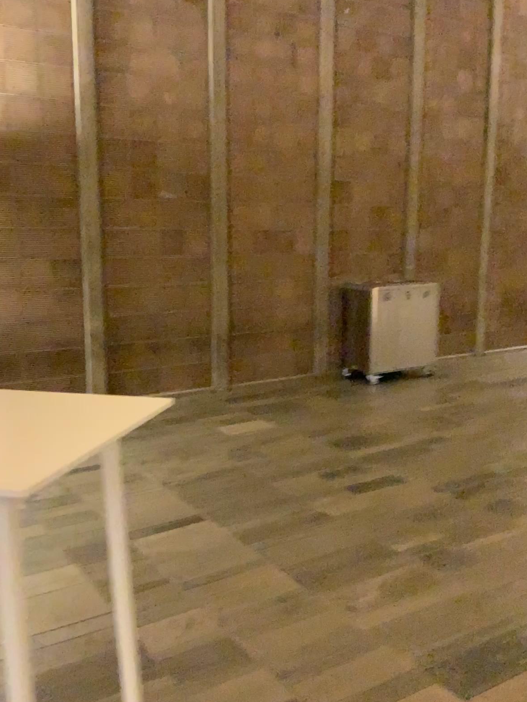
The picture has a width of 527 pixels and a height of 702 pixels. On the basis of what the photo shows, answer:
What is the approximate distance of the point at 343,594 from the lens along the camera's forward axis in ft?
10.2

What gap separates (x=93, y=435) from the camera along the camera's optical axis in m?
1.36

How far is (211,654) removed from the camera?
2.64 metres

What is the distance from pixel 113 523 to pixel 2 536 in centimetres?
44

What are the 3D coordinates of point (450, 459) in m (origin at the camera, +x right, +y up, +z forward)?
(1.27, -0.74, 4.83)

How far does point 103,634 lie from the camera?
2799mm

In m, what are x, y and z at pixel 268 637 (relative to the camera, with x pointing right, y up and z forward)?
(0.02, -1.11, 2.76)

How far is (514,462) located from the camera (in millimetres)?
4748

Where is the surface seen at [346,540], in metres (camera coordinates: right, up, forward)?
(0.42, -0.97, 3.65)

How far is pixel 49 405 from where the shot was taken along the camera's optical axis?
1.56 metres

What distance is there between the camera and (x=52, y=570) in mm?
3252

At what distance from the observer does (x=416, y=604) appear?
9.88 ft

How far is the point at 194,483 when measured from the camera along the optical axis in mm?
4446

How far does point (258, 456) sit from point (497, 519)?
1.70 m

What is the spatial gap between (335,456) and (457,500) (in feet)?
3.31
